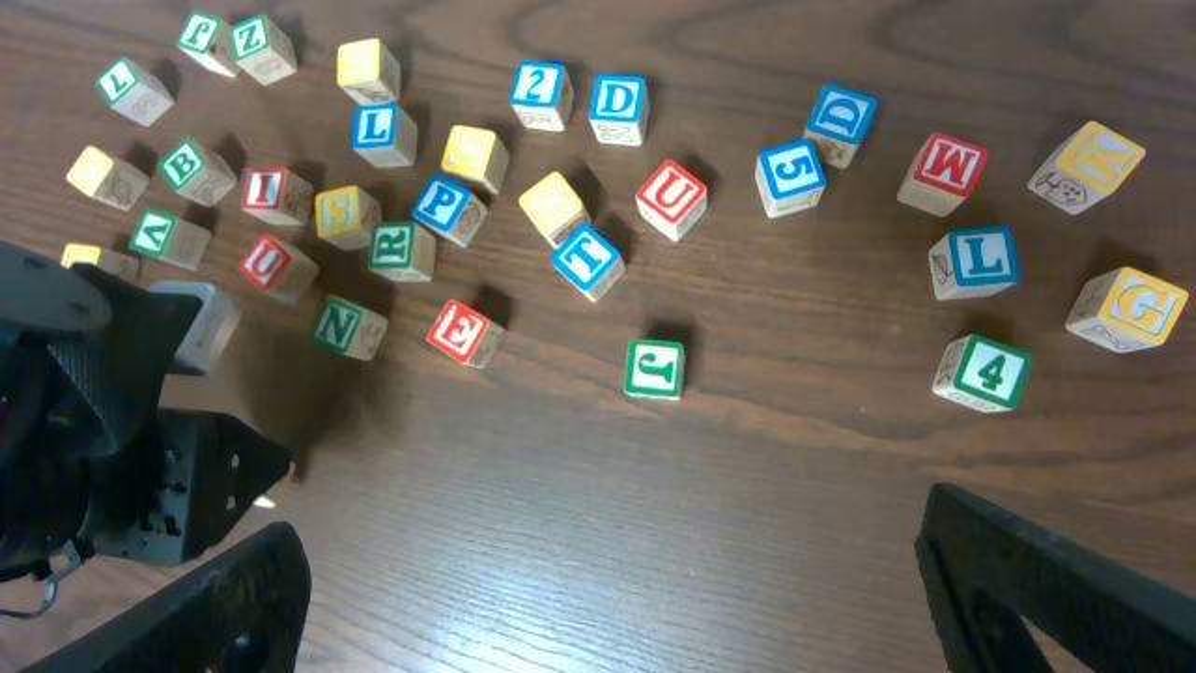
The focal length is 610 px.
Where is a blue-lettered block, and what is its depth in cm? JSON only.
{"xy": [451, 212], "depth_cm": 36.9}
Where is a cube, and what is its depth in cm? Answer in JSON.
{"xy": [982, 374], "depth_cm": 29.9}
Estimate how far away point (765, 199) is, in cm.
35.6
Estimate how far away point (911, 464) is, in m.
0.33
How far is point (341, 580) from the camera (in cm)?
37.4
